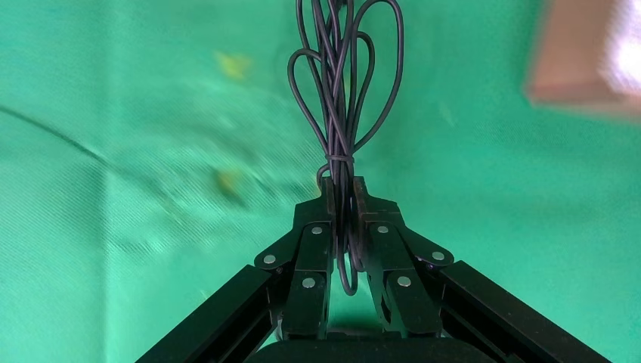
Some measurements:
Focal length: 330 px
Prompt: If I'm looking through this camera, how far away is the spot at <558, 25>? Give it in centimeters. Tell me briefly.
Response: Roughly 20.3cm.

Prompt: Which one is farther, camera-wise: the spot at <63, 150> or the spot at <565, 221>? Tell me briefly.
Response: The spot at <565, 221>, it's more distant.

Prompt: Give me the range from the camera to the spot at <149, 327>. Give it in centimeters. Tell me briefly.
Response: Looks like 18.5cm.

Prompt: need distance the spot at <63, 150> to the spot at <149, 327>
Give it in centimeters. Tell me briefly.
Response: Looks like 10.5cm.

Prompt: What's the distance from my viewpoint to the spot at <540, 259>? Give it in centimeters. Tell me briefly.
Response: I'd estimate 24.9cm.

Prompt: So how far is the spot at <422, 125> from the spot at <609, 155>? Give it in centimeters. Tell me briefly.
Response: Roughly 16.1cm in a straight line.

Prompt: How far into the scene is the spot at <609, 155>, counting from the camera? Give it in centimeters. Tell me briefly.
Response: It's 24.4cm away.

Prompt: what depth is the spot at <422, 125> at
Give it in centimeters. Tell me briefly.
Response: The depth is 20.1cm.

